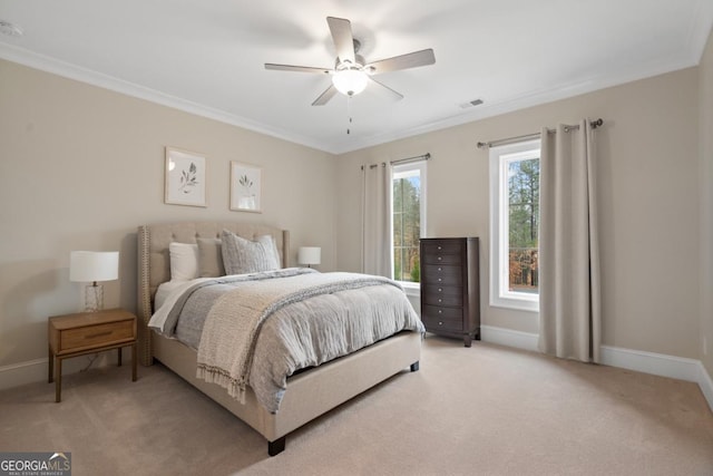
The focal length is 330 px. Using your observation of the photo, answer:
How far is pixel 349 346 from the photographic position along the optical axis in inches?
90.0

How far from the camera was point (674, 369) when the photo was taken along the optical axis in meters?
2.77

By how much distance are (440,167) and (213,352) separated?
338 cm

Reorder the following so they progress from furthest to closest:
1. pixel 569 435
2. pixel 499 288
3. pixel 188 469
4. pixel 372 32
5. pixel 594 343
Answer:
pixel 499 288
pixel 594 343
pixel 372 32
pixel 569 435
pixel 188 469

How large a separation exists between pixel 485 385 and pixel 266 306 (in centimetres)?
192

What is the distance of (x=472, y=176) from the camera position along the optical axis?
3973 millimetres

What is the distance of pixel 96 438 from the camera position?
1.93 m

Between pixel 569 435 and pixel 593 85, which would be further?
pixel 593 85

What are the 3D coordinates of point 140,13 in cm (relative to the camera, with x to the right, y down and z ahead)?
(-147, -153, 223)

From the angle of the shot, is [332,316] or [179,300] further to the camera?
[179,300]

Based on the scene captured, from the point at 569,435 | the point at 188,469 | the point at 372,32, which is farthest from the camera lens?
the point at 372,32

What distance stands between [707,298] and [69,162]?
5.28 meters

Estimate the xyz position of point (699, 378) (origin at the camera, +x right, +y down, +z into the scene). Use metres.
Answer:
(2.74, 1.12, 2.61)

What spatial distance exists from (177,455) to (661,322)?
12.5ft

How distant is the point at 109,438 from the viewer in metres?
1.94

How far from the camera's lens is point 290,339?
1.91 meters

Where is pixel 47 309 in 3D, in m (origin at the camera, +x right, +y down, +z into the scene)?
(-2.65, 0.61, 2.80)

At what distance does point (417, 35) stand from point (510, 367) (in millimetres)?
2969

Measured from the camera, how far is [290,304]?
209cm

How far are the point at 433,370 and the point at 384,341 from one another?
2.23 feet

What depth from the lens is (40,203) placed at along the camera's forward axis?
2771 mm

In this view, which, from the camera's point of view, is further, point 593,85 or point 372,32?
point 593,85

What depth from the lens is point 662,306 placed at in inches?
112
